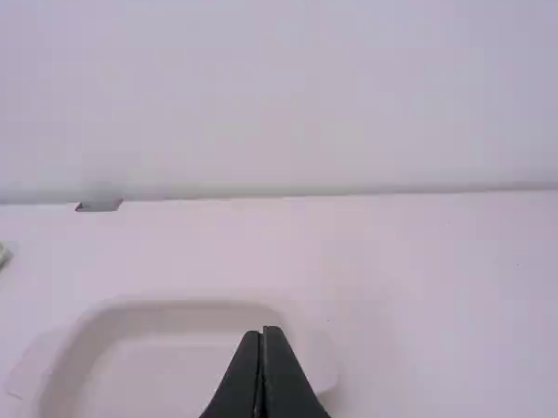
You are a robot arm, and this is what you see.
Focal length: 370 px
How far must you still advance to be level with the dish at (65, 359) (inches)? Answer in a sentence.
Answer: Projected onto the approach axis, the distance from the fingertips to the dish at (65, 359) comes to 5.2 in.
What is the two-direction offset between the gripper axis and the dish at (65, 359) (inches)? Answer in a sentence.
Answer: The horizontal and vertical correction to target the dish at (65, 359) is 6.1 in left and 6.0 in down.
